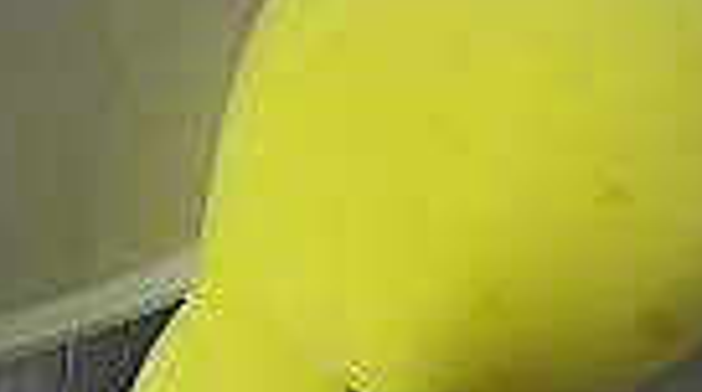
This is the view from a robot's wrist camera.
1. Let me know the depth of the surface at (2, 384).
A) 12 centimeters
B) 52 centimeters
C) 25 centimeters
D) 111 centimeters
B)
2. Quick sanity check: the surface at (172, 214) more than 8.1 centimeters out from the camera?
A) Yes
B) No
A)
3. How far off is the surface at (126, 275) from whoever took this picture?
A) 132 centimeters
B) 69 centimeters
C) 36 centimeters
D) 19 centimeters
D)
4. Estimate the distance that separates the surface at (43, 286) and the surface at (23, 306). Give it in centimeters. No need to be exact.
1 centimeter
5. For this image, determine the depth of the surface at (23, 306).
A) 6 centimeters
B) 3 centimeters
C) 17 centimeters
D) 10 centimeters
C)
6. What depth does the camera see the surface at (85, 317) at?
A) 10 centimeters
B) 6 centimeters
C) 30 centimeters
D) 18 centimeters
D)
